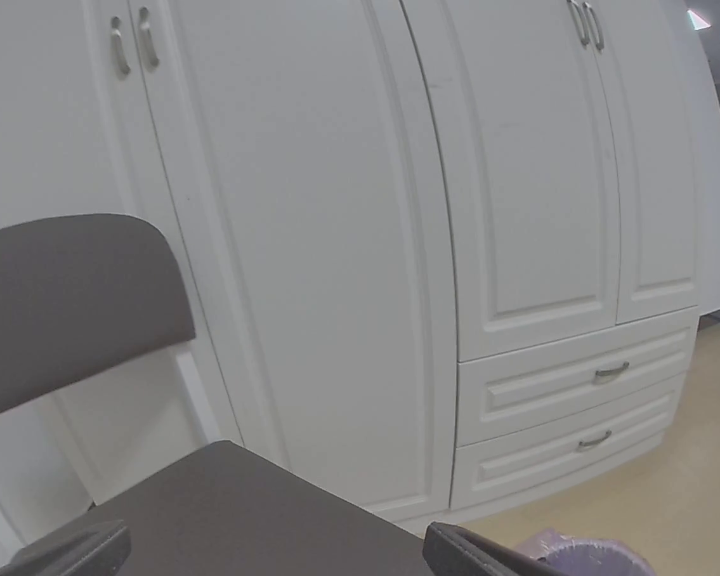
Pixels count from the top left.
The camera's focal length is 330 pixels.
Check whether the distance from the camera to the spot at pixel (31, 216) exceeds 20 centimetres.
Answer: Yes
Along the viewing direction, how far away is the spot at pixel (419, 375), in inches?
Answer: Close to 22.0 inches.
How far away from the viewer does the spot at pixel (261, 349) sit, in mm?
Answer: I'd estimate 493 millimetres.
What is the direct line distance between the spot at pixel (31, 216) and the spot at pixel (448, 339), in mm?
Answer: They're about 726 millimetres apart.
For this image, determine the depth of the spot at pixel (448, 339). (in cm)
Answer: 56.0 centimetres.
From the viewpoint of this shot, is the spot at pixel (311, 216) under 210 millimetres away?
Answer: No
